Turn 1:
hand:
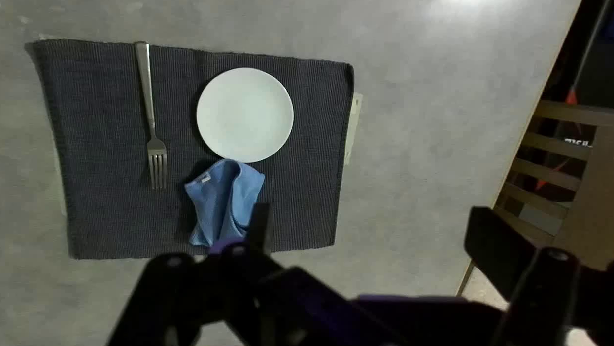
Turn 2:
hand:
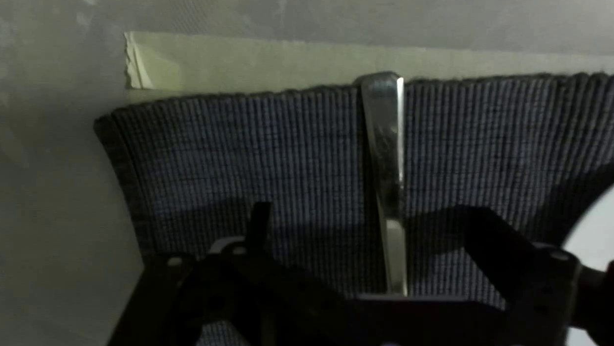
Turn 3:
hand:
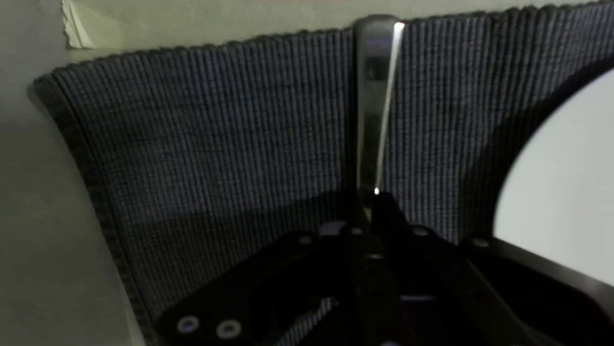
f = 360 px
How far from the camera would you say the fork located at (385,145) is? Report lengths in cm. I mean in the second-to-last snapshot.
15.3

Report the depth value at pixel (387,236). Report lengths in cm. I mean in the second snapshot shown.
16.4

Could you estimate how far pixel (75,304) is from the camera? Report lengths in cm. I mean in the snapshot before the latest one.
20.6

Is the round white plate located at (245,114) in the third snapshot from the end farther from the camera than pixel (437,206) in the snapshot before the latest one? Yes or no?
yes

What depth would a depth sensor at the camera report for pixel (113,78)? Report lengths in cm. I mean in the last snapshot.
15.8

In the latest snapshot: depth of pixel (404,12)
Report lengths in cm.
14.5

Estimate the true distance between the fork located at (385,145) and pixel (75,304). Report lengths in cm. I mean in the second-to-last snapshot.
19.4

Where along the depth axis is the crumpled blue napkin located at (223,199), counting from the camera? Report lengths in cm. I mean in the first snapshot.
55.8

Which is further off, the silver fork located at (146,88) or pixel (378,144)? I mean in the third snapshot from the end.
pixel (378,144)

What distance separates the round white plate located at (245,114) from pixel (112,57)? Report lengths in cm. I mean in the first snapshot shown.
18.4

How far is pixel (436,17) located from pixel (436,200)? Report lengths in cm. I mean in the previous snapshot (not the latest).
7.5

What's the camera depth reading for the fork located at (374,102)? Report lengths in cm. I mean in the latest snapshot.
15.1

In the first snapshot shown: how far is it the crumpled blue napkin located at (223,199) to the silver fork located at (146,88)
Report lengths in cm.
19.1

